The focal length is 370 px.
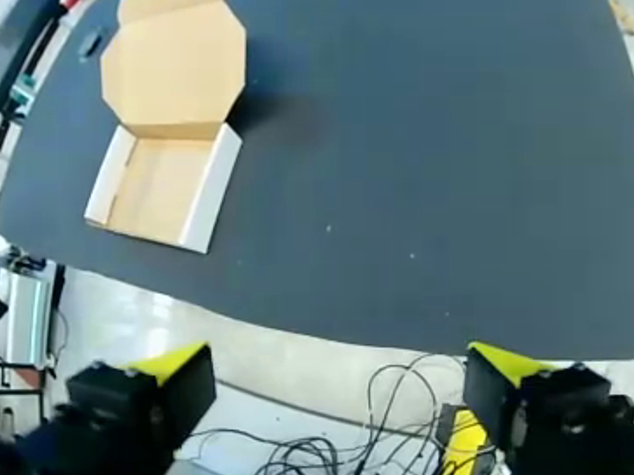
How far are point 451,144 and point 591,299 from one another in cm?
20.9

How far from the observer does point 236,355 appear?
1.167m

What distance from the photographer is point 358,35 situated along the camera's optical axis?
1.341 ft

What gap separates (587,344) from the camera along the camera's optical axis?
25.9cm

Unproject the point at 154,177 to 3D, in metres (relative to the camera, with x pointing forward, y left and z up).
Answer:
(0.451, 0.218, 0.077)

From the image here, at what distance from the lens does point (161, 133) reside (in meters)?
0.445

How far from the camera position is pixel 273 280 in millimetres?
369

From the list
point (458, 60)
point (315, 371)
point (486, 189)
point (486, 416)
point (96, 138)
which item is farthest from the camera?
point (315, 371)

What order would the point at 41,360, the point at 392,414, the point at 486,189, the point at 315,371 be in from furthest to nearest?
the point at 41,360 > the point at 315,371 > the point at 392,414 > the point at 486,189

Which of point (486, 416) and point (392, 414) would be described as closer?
point (486, 416)

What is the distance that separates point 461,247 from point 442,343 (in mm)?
90

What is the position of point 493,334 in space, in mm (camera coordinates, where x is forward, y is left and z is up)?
(293, -156, -89)

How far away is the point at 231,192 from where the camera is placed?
16.09 inches

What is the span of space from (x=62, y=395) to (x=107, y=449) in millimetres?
2042

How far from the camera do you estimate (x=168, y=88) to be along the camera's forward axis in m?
0.392

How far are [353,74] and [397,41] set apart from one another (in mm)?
72

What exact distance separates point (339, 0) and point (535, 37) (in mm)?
271

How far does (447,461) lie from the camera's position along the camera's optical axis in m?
0.846

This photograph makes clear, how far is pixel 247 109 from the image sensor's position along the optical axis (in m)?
0.432

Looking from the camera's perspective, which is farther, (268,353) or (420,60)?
(268,353)

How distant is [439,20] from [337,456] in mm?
1046

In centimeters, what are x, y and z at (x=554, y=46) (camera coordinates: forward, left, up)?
(32.6, -28.4, 22.4)
